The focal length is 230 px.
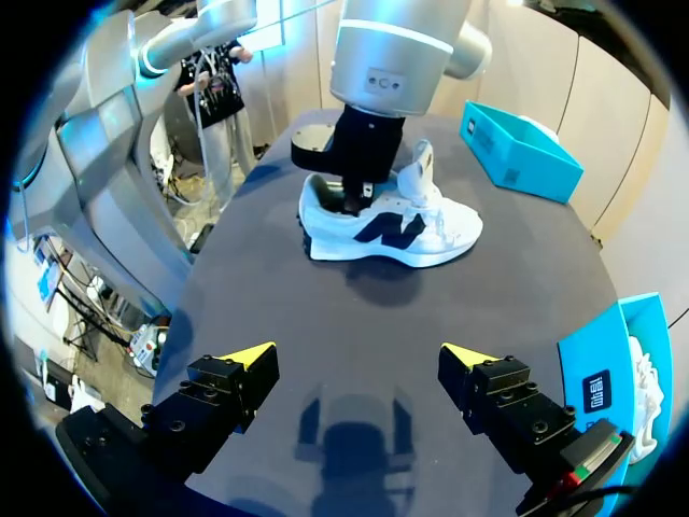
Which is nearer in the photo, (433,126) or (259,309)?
(259,309)

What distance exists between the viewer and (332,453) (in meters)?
0.19

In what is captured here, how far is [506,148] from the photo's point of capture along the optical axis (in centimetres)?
40.4

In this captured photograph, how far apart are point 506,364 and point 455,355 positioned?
1.07 inches

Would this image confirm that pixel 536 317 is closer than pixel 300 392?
No

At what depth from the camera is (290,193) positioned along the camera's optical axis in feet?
1.49

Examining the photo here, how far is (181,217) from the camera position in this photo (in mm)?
1615

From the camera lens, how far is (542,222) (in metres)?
0.41

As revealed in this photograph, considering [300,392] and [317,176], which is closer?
[300,392]

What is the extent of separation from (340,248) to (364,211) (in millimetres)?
74

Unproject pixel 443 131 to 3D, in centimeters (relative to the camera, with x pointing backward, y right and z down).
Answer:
(-68.3, 30.5, -48.5)

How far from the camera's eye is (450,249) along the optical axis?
321 millimetres

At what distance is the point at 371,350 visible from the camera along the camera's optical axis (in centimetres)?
26.7

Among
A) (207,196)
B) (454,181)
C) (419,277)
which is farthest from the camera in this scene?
(207,196)

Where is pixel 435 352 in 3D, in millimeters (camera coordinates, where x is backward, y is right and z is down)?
(-262, 97, 112)

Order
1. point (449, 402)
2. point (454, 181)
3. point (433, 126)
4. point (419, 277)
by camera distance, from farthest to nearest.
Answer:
point (433, 126)
point (454, 181)
point (419, 277)
point (449, 402)

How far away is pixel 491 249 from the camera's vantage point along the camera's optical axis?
0.36 meters

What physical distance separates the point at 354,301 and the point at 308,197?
15.1cm

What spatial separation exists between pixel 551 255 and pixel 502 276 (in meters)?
0.17

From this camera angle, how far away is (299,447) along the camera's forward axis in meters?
0.19

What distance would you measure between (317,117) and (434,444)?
1.02 m

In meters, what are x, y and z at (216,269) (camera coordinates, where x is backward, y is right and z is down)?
(-0.339, -0.248, 0.008)

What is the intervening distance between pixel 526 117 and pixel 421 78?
87.56 inches
